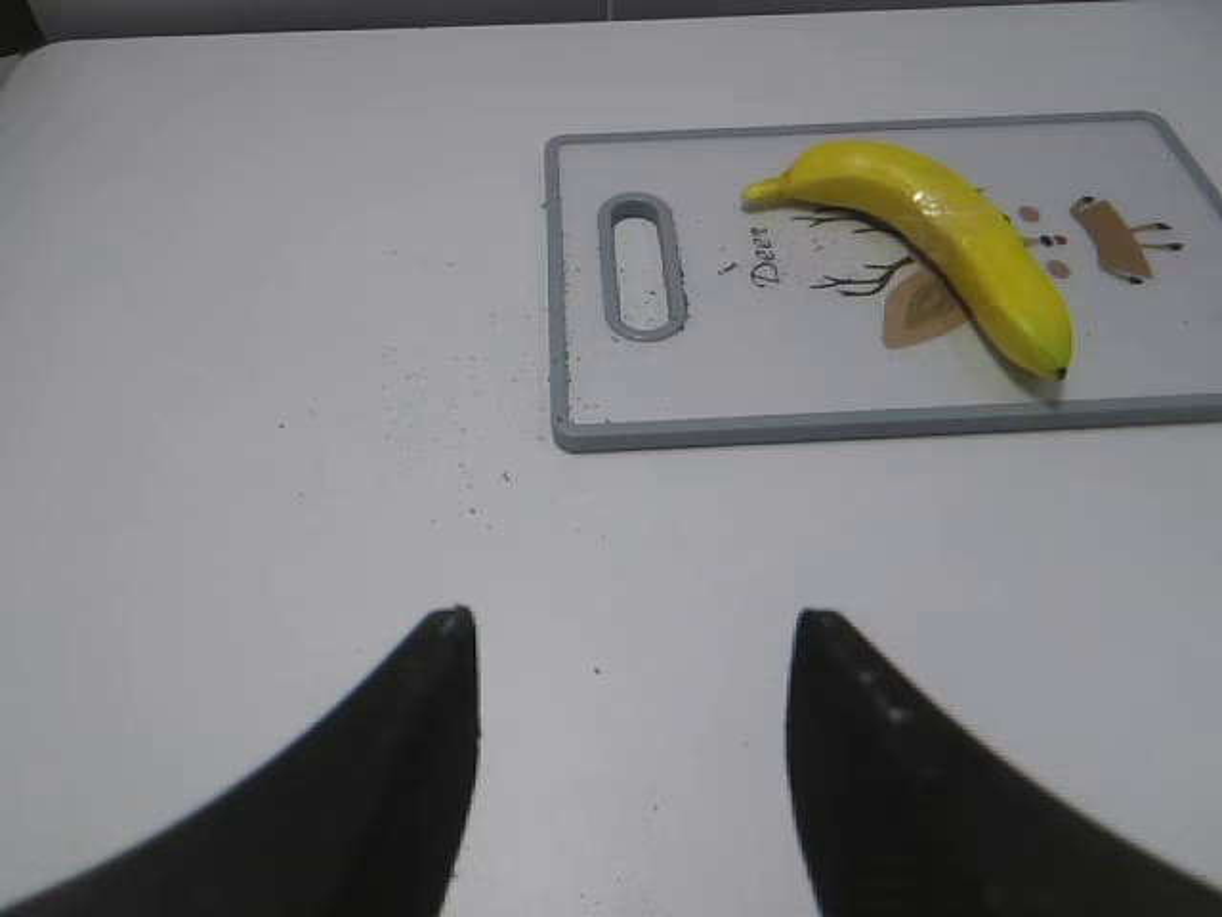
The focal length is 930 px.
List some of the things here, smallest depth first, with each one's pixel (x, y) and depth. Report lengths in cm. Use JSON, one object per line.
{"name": "gray cutting board", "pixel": [800, 323], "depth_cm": 44.9}
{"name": "yellow banana", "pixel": [940, 213], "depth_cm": 45.0}

